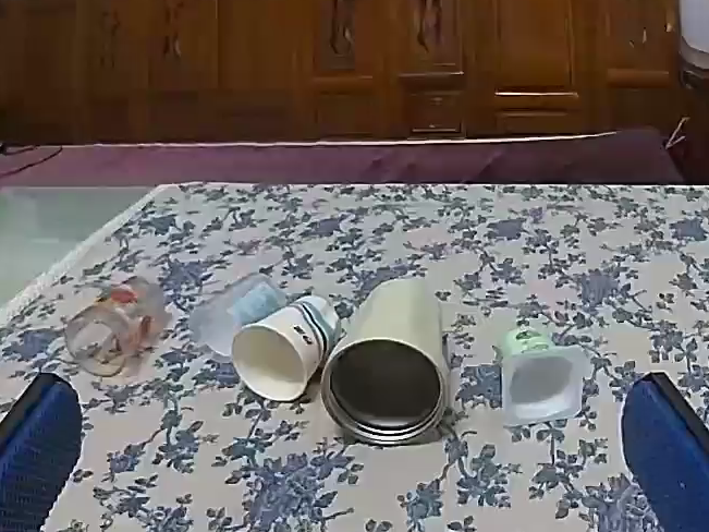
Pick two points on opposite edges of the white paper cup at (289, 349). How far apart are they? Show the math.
Actual span ≈ 6.5 cm
Endpoints: (271, 313), (308, 385)
Span in pixels = √((308 - 271)² + (385 - 313)²) = 81 px
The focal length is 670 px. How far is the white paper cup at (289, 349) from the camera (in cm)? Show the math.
Distance = focal length · actual span / span in pixels = 670 · 6.5 / 81 = 53.8 cm
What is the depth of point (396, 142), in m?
1.564
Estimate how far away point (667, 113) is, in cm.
143.0
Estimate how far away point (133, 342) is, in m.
0.600
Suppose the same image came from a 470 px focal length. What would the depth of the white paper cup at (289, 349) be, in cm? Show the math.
Distance = focal length · actual span / span in pixels = 470 · 6.5 / 81 = 37.7 cm
